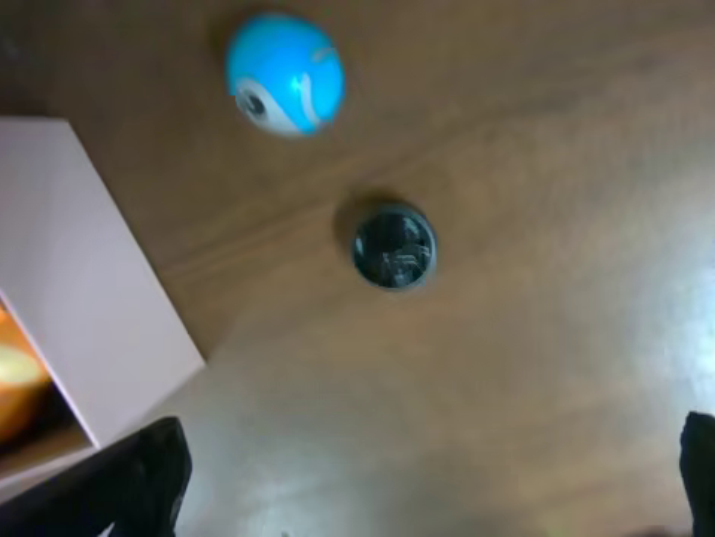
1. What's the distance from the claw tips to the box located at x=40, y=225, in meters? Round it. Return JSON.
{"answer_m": 0.28}
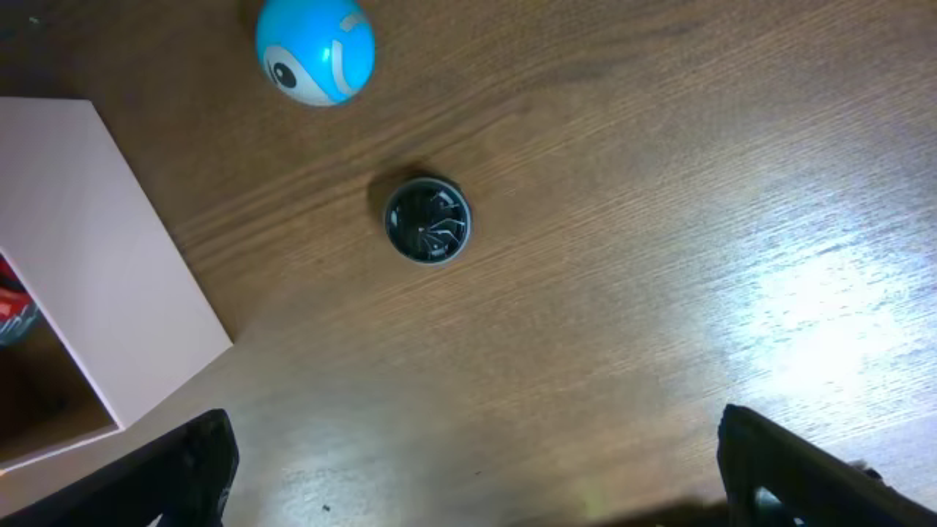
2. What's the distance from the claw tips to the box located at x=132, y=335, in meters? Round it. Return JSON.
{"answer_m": 0.25}
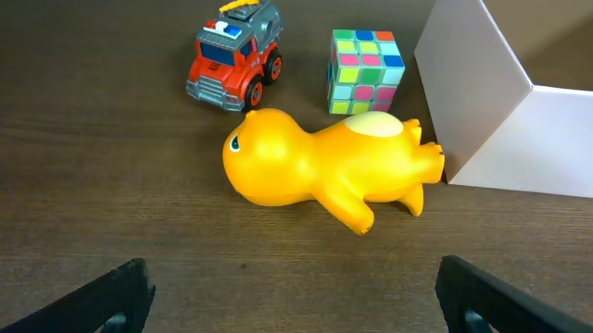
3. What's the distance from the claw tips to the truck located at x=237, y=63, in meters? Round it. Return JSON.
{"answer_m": 0.20}
